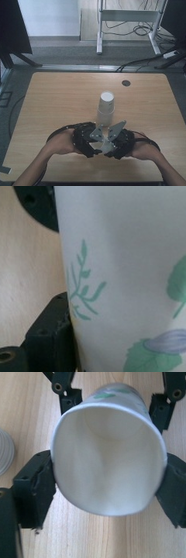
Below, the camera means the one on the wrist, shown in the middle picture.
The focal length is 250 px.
In this image, the depth of the spot at 15,310 is roughly 17.6 centimetres.
In this image, the depth of the spot at 94,248 is roughly 4.9 centimetres.
In this image, the depth of the spot at 41,272 is roughly 18.4 centimetres.
